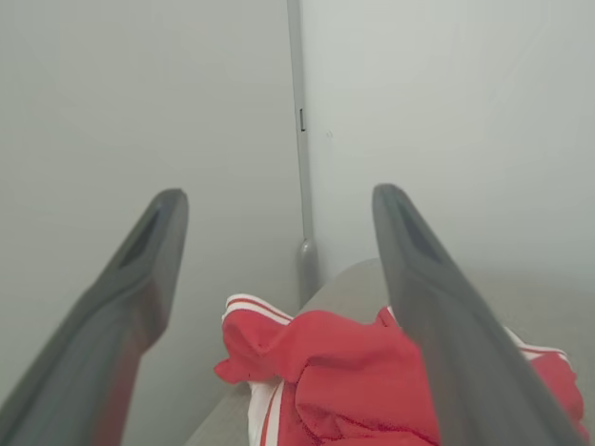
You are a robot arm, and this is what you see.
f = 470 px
> Which sits closer to the camera, pixel (2,240) or pixel (228,186), in this frame?
pixel (2,240)
> Estimate the camera's range to pixel (365,59).
about 65.2 centimeters
> What is the depth value of pixel (577,266)?
about 62.1 centimeters
> Distance from pixel (419,429) to pixel (368,105)?
about 51.8 centimeters
> the camera and pixel (368,105) less than 110 centimeters apart? Yes or no?
yes
> From the camera, how far is pixel (419,429)?
about 24.9 centimeters
> Estimate, in the real 3D scene, the distance from pixel (365,59) to pixel (228,186).
about 26.9 centimeters
